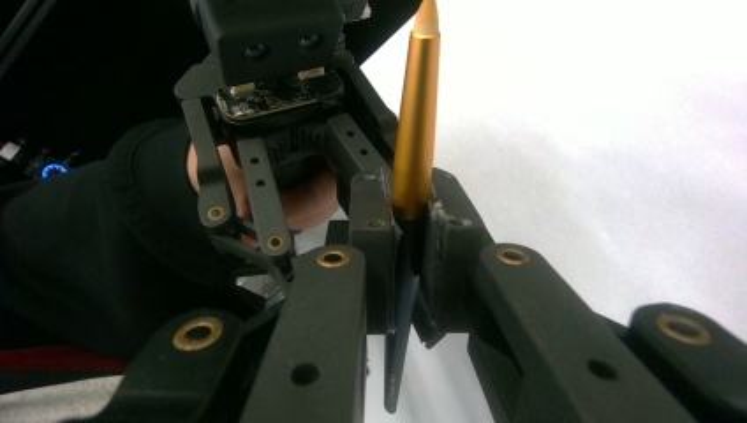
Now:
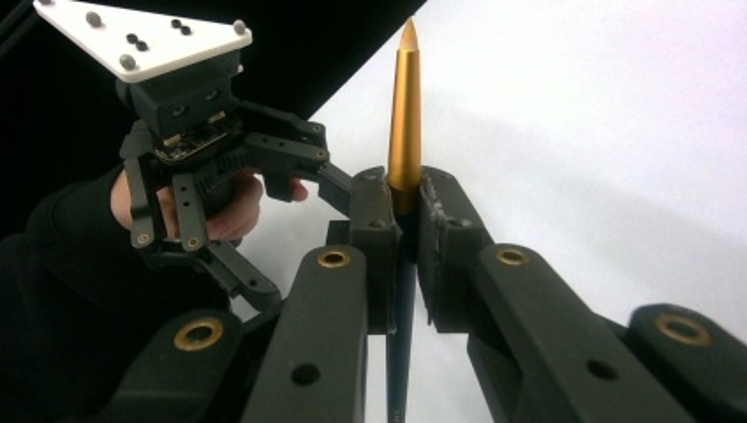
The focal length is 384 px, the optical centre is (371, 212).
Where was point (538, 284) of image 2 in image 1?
on the gripper
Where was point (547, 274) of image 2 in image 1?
on the gripper
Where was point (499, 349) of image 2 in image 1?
on the gripper
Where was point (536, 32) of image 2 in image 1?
out of view
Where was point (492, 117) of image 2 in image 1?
[631, 43]
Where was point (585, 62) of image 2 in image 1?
out of view
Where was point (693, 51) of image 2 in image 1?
out of view
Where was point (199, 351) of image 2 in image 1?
on the gripper
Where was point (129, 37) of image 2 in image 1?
out of view
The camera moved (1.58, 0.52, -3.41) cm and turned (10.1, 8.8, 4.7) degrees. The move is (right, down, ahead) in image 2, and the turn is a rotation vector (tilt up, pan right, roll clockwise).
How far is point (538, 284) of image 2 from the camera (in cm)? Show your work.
In image 1: it moves with the camera, so can't triangulate
Depth ≈ 6.7 cm
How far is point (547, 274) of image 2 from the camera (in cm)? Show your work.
In image 1: it moves with the camera, so can't triangulate
Depth ≈ 7.0 cm
